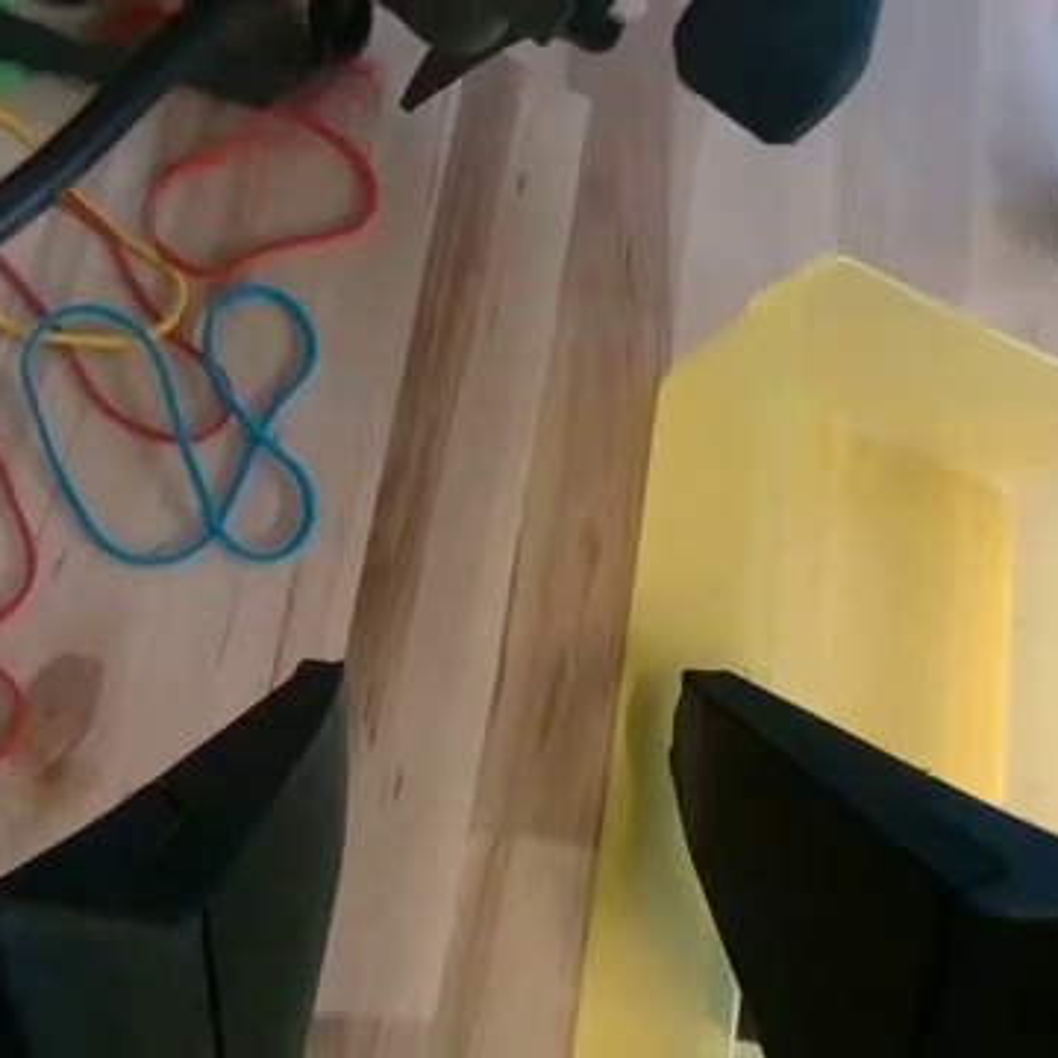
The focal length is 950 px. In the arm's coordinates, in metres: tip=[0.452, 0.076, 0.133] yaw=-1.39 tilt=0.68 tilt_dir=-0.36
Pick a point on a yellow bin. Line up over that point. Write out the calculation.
Yellow bin: pixel (933, 545)
Spot straight below the gripper: (260, 713)
Offset right in the image: about 0.243 m
Offset up in the image: about 0.061 m
Image right, in the arm's axes = (cos(yaw), sin(yaw)) = (cos(-1.39), sin(-1.39)) = (0.180, -0.984)
Image up, in the arm's axes = (-sin(yaw), cos(yaw)) = (0.984, 0.180)
Move = offset right * image right + offset up * image up = 0.243 * (0.180, -0.984) + 0.061 * (0.984, 0.180) = (0.104, -0.228) m
Goal = tip + move = (0.452, 0.076) + (0.104, -0.228) = (0.556, -0.152) m
Distance to move = sqrt(0.104^2 + (-0.228)^2) = 0.251 m
Lined up already (within 0.02 m)? 0.251 >= 0.02, so no
